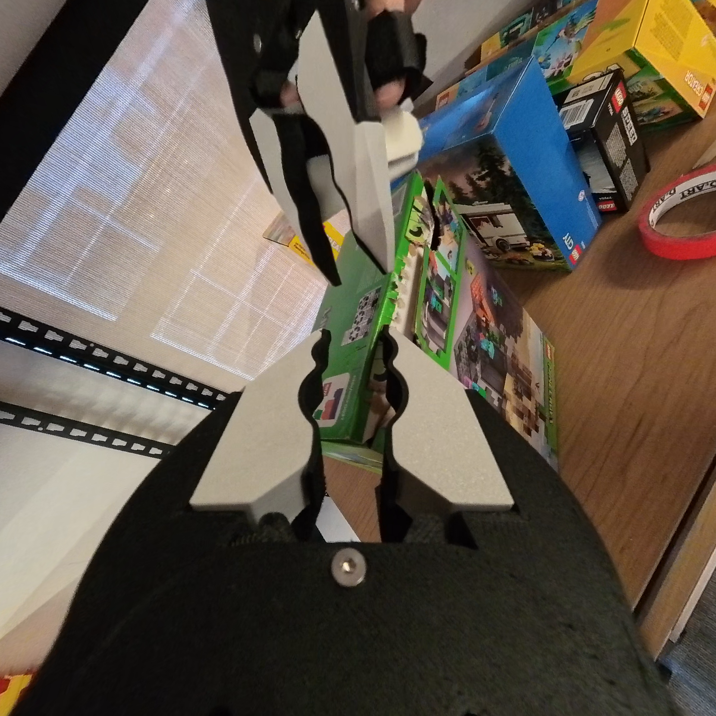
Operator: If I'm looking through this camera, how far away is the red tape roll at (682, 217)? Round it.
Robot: 13 inches
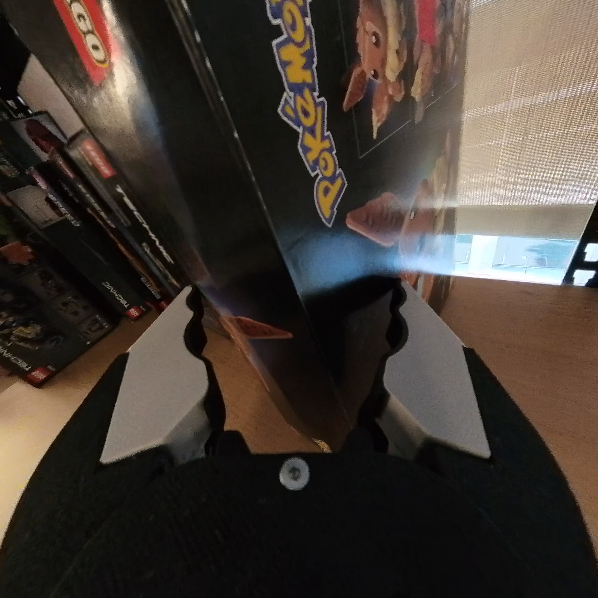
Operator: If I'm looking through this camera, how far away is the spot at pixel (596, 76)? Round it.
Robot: 9 inches
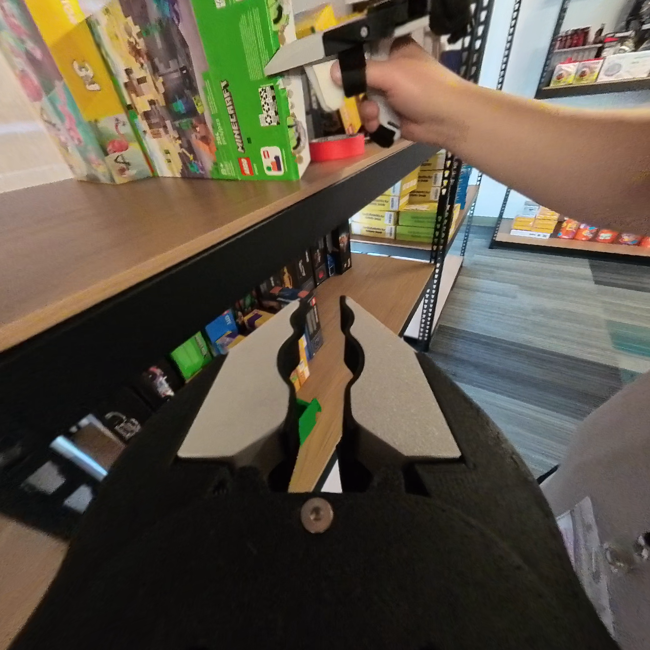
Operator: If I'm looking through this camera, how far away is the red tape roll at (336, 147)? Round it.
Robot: 16 inches
